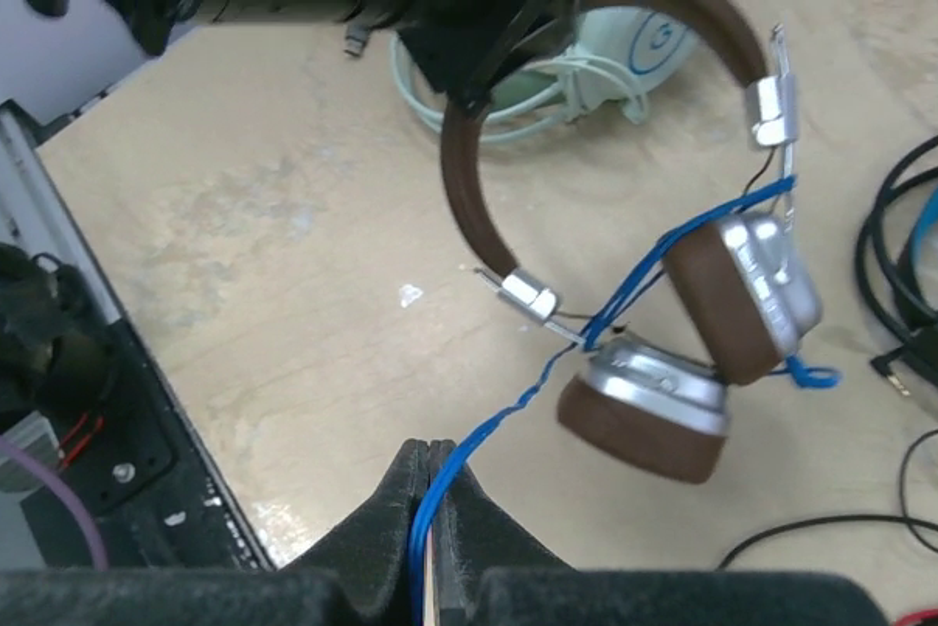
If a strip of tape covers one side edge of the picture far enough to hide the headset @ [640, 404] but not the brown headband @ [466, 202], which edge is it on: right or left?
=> Right.
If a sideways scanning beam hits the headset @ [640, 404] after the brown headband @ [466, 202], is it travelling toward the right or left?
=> Right.
